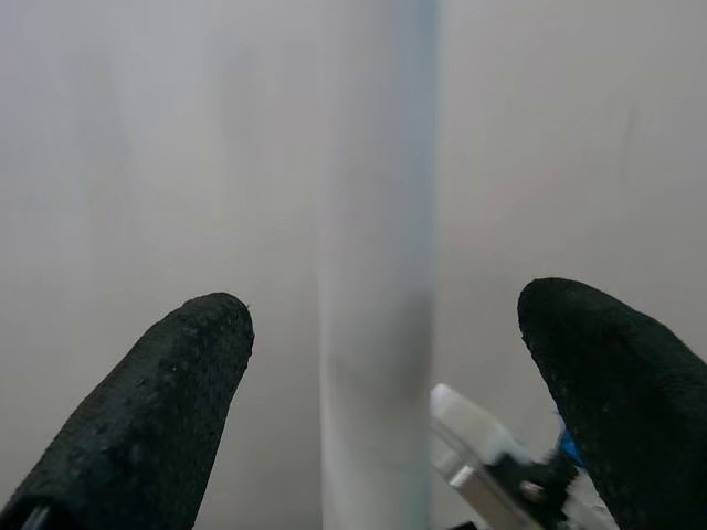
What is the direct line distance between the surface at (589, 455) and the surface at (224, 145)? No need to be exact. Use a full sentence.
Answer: The surface at (589, 455) and the surface at (224, 145) sit about 32 cm from each other.
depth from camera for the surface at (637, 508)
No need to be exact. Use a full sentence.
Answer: The range from the camera to the surface at (637, 508) is 7 cm.
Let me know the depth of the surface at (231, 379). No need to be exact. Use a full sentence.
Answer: The distance from the camera to the surface at (231, 379) is 9 cm.
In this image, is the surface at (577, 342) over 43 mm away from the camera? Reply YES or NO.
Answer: YES
